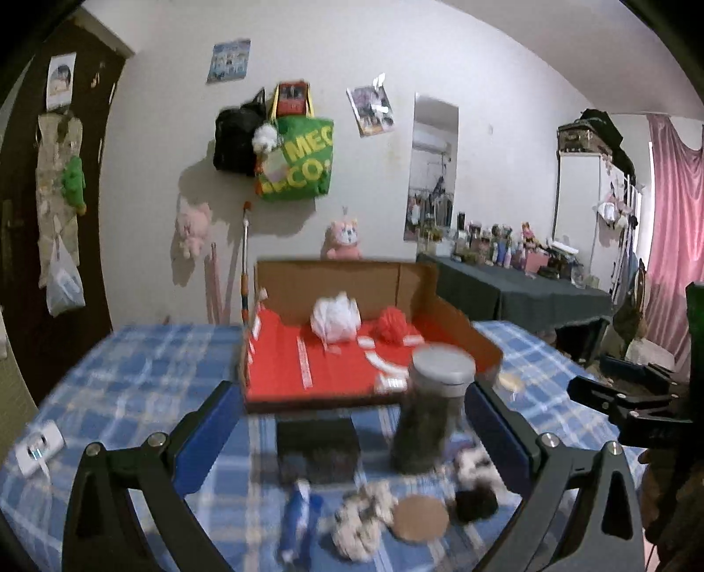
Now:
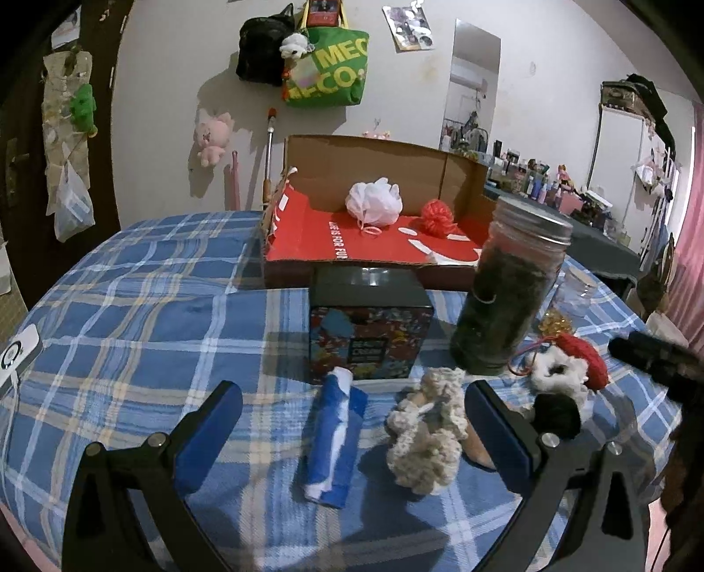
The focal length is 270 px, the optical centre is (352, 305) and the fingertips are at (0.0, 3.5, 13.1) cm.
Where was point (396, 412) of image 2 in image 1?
[341, 508]
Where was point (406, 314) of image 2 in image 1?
[341, 453]
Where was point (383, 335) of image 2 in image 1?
[328, 463]
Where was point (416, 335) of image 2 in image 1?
[350, 461]
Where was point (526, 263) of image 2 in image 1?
[436, 403]
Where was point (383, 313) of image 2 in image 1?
[325, 452]
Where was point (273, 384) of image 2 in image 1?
[258, 489]
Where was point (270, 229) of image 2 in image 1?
[247, 359]
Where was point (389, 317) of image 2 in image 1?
[329, 454]
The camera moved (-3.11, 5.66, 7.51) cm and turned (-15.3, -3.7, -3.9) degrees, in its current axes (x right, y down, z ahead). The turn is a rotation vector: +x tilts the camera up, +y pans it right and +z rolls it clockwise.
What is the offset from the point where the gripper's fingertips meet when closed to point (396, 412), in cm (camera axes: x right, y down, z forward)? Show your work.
Same point in image 1: (341, 508)
Lens distortion: too large to triangulate
Estimated depth ~ 14.8 cm
Right of the camera ~ 2.5 cm
Down from the camera ~ 6.2 cm
Offset = (right, down, depth) - fingertips = (2.5, 6.2, 14.8) - (0.0, 3.5, 13.1) = (2.5, 2.7, 1.7) cm
Between the fingers? no
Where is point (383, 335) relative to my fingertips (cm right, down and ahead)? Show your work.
Same point in image 1: (328, 463)
Lens distortion: too large to triangulate
Estimated depth ~ 15.0 cm
Right of the camera = (x - centre x) * depth / focal length = (383 - 352) * 15.0 / 270 = 1.7 cm
Down from the camera = (y - centre y) * depth / focal length = (335 - 305) * 15.0 / 270 = 1.7 cm
Offset = (right, down, depth) - fingertips = (1.7, 1.7, 15.0) - (0.0, 3.5, 13.1) = (1.7, -1.8, 1.9) cm
Between the fingers? no
